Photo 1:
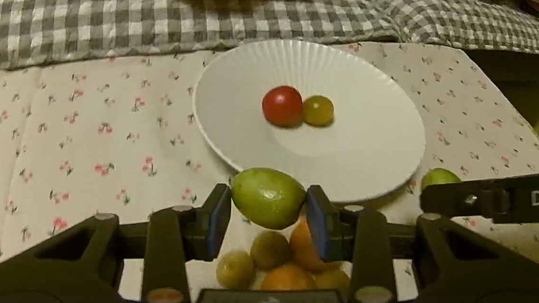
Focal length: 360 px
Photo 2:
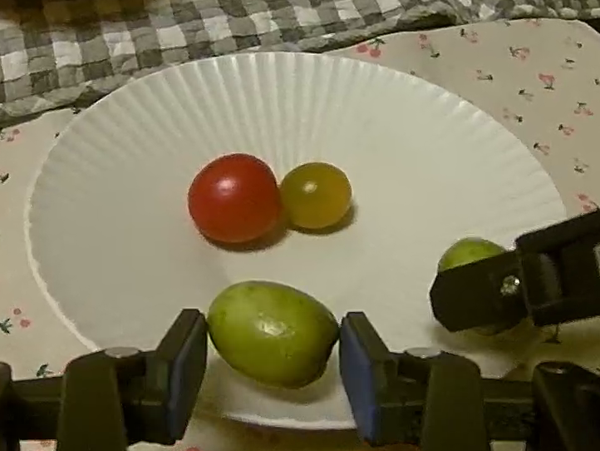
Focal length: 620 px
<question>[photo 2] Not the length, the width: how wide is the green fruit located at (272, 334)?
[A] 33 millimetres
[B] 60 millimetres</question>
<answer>A</answer>
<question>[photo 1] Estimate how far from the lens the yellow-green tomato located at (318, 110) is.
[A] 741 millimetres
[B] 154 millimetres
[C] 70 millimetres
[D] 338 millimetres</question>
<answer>D</answer>
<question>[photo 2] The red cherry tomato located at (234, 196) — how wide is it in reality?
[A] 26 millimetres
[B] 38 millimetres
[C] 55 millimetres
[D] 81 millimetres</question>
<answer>B</answer>
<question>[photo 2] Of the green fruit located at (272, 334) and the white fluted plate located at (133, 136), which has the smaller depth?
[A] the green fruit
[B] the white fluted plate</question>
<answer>A</answer>
